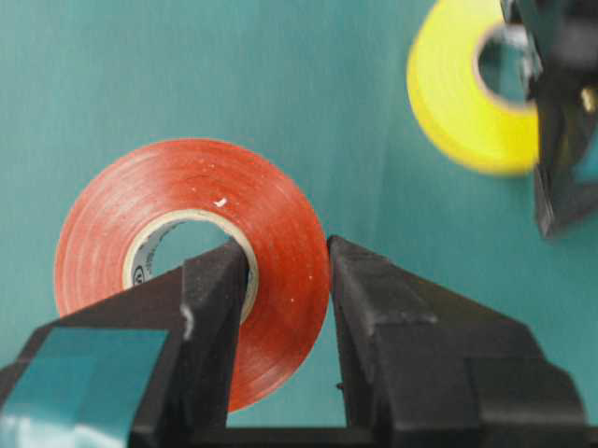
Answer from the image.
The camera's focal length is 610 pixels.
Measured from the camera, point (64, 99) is twenty-three centimetres away.
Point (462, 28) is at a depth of twenty-one centimetres.
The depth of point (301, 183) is twenty-three centimetres.
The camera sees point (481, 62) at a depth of twenty-three centimetres.
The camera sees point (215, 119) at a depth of twenty-three centimetres.
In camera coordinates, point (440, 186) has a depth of twenty-three centimetres.
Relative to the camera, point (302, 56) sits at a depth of twenty-three centimetres.
